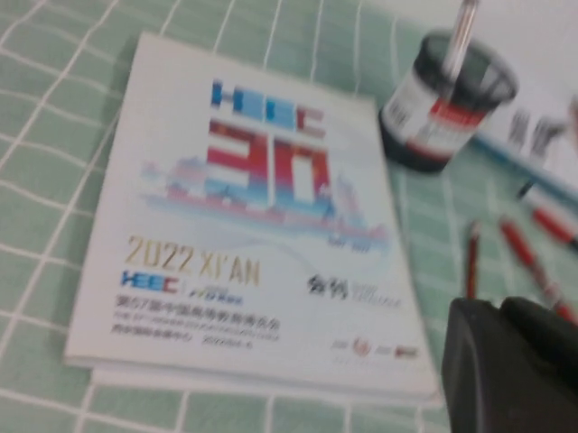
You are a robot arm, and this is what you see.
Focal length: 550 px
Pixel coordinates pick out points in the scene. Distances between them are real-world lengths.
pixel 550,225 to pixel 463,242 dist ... 11.2 cm
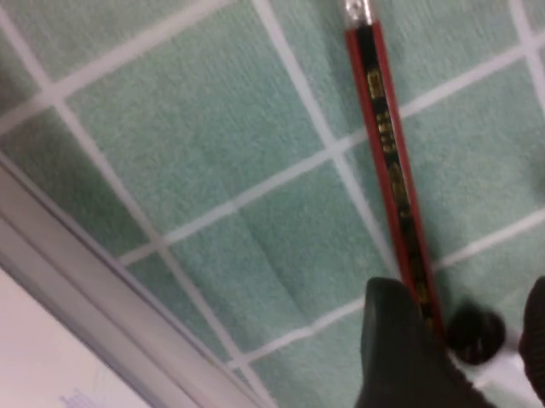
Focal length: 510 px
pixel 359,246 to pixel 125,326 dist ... 5.6 cm
